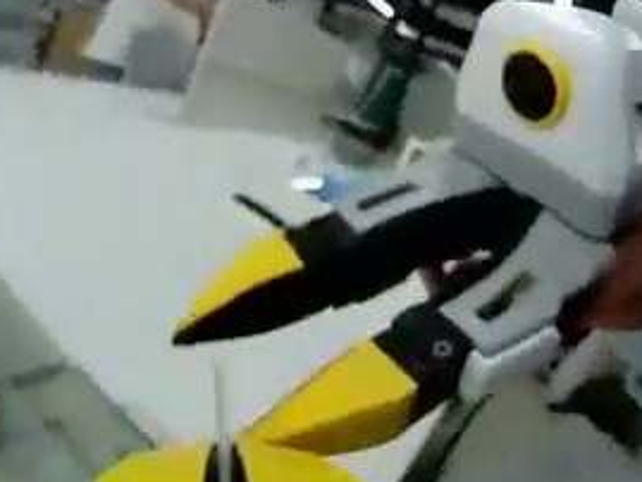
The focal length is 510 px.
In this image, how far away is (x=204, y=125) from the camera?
1252mm

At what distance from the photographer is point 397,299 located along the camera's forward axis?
75.1 centimetres

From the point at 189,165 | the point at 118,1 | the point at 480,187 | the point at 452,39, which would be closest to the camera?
the point at 480,187

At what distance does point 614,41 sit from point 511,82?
3.9 centimetres

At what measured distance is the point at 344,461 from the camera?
0.375 meters

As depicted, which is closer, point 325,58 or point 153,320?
point 153,320

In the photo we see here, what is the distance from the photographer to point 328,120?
183.0 centimetres

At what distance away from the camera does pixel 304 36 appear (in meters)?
1.435

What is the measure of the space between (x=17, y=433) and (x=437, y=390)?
247 millimetres

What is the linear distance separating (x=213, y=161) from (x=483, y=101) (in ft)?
2.937

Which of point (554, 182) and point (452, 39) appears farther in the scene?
point (452, 39)

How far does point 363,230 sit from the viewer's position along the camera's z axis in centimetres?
17.0

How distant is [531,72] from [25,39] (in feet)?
10.642

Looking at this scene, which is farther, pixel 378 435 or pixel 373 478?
pixel 373 478

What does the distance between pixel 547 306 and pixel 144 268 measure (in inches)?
17.30

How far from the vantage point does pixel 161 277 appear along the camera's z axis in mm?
499

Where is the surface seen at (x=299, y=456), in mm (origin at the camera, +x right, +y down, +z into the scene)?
(-3, 47, 105)

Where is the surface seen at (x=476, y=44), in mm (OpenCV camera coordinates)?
(58, -68, 165)

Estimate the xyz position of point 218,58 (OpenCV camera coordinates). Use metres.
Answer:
(-0.240, -0.448, 1.168)

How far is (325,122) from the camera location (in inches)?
71.72

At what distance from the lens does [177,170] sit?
33.32 inches

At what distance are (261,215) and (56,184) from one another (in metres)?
0.336

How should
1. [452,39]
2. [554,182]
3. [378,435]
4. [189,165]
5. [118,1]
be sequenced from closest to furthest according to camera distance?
1. [378,435]
2. [554,182]
3. [189,165]
4. [118,1]
5. [452,39]
